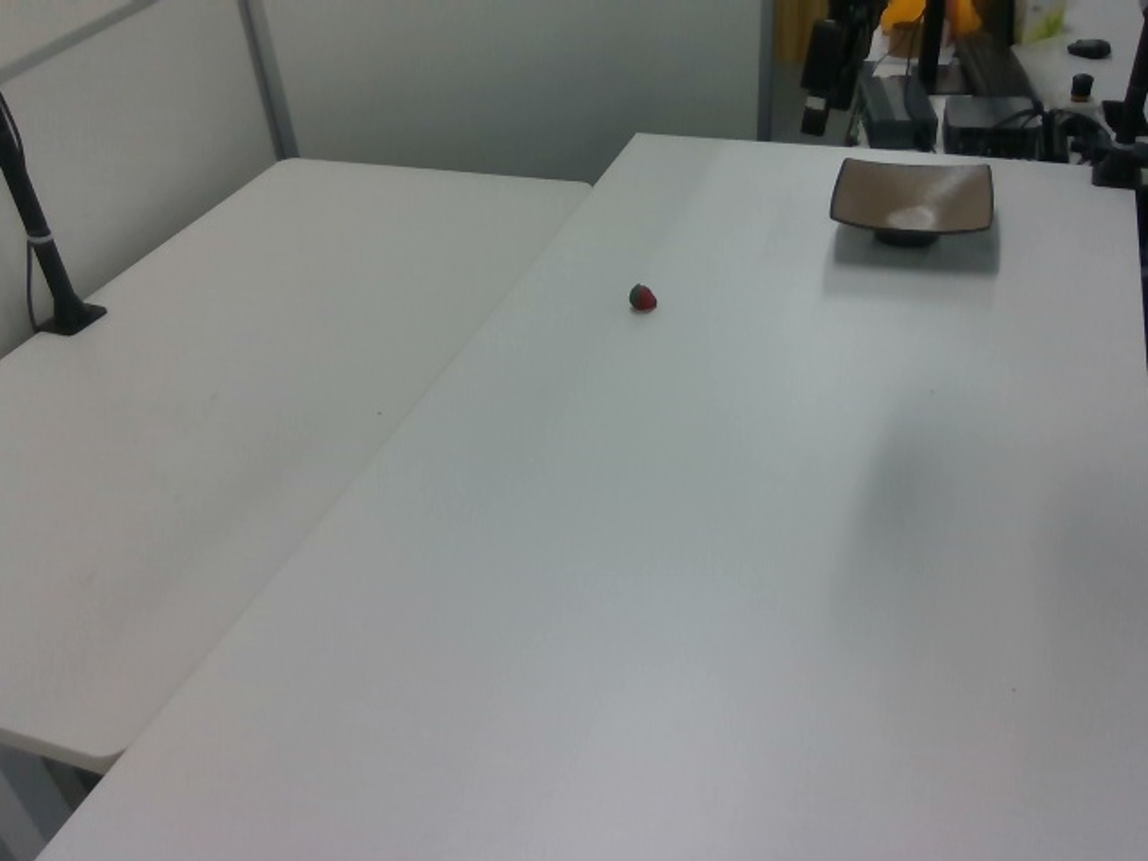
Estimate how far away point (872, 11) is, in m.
1.039
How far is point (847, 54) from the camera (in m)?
0.980
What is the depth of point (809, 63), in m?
0.962
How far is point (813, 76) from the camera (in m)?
0.987
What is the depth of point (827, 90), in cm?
96.5
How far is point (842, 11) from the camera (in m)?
0.961
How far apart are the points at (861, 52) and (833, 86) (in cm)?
8.3
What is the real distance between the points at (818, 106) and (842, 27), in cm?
7.4
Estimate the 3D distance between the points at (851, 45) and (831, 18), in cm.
3.1
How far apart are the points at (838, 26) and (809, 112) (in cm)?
8.2
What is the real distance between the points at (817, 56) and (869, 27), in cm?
8.4
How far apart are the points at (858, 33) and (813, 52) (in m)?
0.057
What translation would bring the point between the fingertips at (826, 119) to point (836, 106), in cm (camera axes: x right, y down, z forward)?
1.8, -2.2, 3.3
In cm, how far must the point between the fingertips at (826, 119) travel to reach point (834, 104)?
4.4
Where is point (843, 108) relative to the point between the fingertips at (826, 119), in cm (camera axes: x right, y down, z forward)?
2.5, -1.9, 3.0
